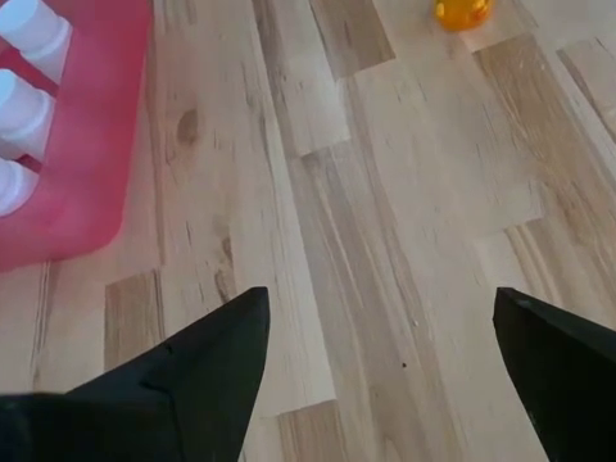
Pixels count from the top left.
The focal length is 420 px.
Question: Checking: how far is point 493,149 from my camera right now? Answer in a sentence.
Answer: Seen from the camera, point 493,149 lies at a depth of 224 millimetres.

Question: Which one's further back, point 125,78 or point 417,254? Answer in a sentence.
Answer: Between point 125,78 and point 417,254, the greater distance from the camera belongs to point 125,78.

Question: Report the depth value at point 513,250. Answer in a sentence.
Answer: The distance from the camera to point 513,250 is 199 millimetres.

